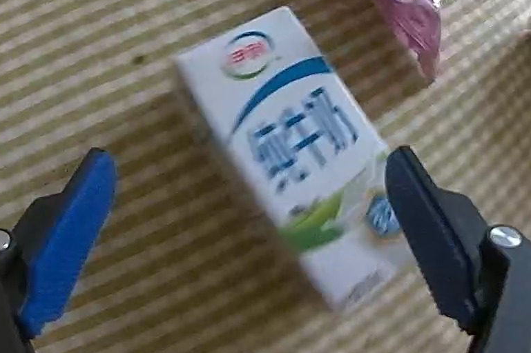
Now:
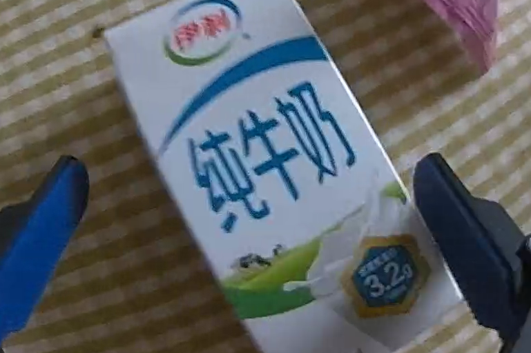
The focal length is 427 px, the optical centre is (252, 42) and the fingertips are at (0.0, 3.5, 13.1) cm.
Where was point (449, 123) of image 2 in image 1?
[409, 120]
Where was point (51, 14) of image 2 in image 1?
[95, 44]
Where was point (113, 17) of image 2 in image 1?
[152, 47]
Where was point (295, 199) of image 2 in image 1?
[322, 166]
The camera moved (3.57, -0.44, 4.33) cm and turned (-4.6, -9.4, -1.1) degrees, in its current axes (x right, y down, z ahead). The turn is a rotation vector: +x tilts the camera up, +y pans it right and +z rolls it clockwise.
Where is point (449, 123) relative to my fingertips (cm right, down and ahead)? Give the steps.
Same point in image 1: (409, 120)
Lens distortion: too large to triangulate
Estimated depth ≈ 13.7 cm
Right of the camera ≈ 7.0 cm
Down from the camera ≈ 2.9 cm
Offset = (right, down, depth) − fingertips = (7.0, 2.9, 13.7) − (0.0, 3.5, 13.1) = (7.0, -0.6, 0.6) cm
If I closed now, would that point be between the fingertips? no
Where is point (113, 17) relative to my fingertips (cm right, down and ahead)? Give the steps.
Same point in image 1: (152, 47)
Lens distortion: small
Corrected for the turn = (152, 47) rotated by (4.6, 9.4, 1.1) degrees = (224, 12)
Shift in x = 224 − 113 = 111 px
Pixels from centre = 224 − 252 = -28 px
Depth = (focal length × move right − pixels from centre × move ahead) ÷ shift = (427 × 3.57 − (-28) × 4.33) ÷ 111 = (1524.39 − (-121.24)) ÷ 111 = 1645.63 ÷ 111 = 14.8 cm
Right of the camera ≈ -5.0 cm
Down from the camera ≈ -0.9 cm
Offset = (right, down, depth) − fingertips = (-5.0, -0.9, 14.8) − (0.0, 3.5, 13.1) = (-5.0, -4.4, 1.7) cm
If I closed now, would that point be between the fingertips? no
